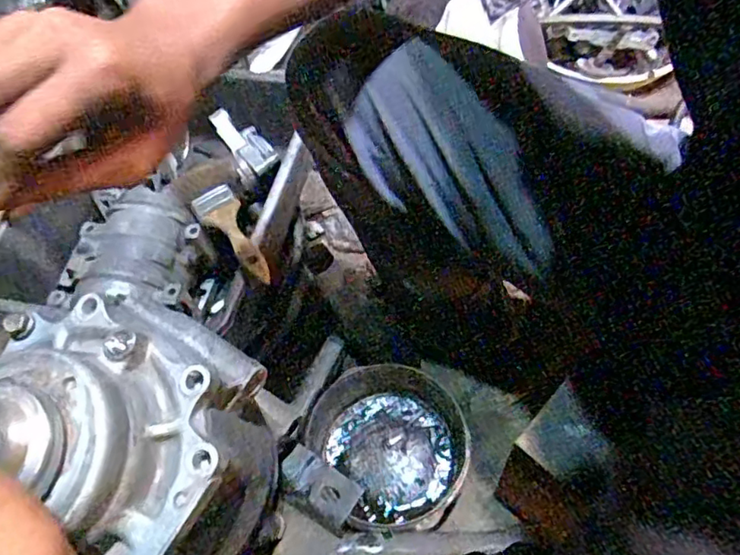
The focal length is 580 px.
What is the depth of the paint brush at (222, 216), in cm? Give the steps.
Edges: (220, 157), (261, 282)
Physical size across the view ≈ 14.3 cm
Size in the image = √((261 - 220)² + (282 - 157)²) = 132 px
Distance = focal length × physical size / size in the image = 580 × 14.3 / 132 = 62.8 cm
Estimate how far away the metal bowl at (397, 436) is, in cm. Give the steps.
Edges: (303, 440), (470, 440)
Physical size across the view ≈ 20.9 cm
Size in the image = 470 - 303 = 167 px
Distance = focal length × physical size / size in the image = 580 × 20.9 / 167 = 72.6 cm
